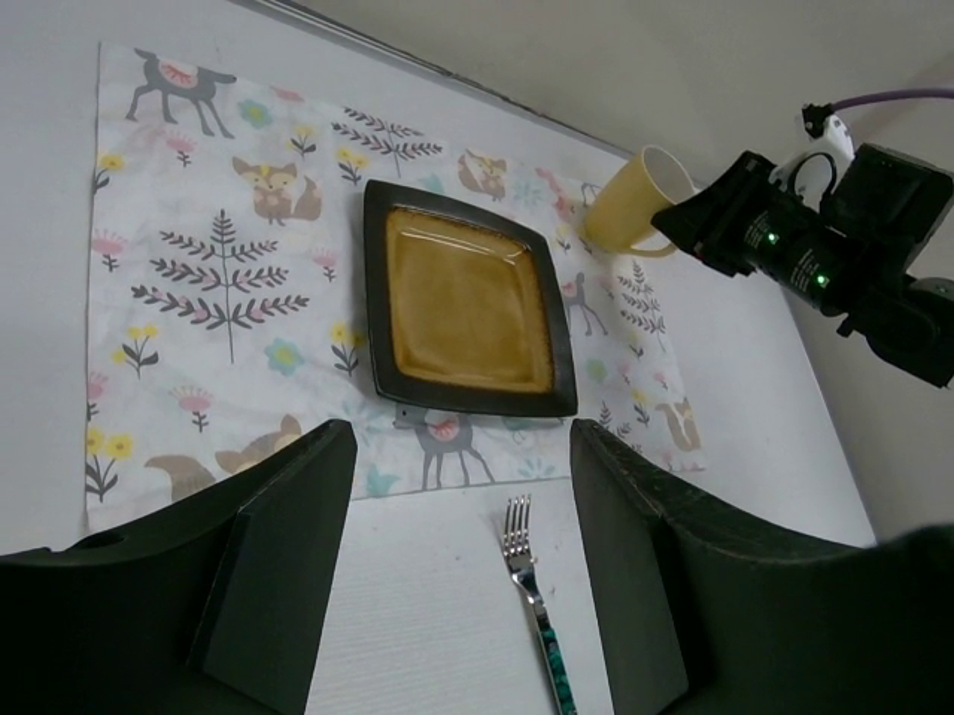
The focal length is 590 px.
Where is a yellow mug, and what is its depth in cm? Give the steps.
Position in the image: (653, 182)
Edge pixels: (624, 251), (657, 148)
Apparent size = sqrt((657 - 624)^2 + (251 - 148)^2) = 108 px
Actual size ≈ 11.2 cm
Depth = focal length * actual size / apparent size = 590 * 11.2 / 108 = 61.2 cm
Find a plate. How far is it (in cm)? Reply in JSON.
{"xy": [468, 334], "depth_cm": 49.6}
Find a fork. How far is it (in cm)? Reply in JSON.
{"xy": [517, 557], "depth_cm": 44.2}
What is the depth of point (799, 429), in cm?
75.8
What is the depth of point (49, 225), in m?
0.349
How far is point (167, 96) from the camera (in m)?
0.427
